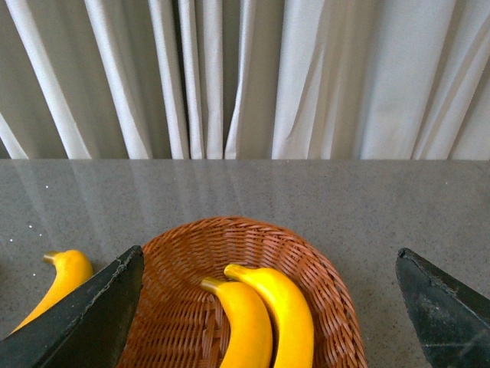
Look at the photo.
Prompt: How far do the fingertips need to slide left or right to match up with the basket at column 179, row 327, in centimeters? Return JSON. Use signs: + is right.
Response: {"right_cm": -7.8}

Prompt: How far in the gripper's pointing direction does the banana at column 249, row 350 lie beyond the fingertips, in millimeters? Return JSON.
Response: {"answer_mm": 75}

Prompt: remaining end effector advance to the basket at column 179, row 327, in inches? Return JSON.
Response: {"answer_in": 5.0}

